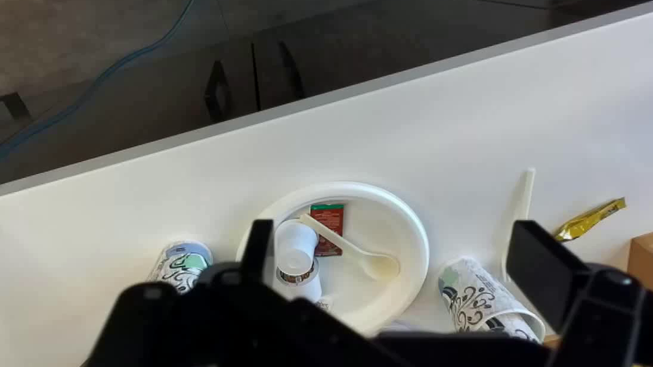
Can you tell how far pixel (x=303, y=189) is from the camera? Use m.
0.460 metres

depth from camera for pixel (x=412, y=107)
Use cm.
45.1 centimetres

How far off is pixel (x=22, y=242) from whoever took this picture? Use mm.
445 millimetres

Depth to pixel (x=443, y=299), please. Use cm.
53.0 centimetres

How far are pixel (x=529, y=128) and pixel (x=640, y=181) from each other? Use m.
0.175 metres

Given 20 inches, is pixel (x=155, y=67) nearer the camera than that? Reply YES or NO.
NO

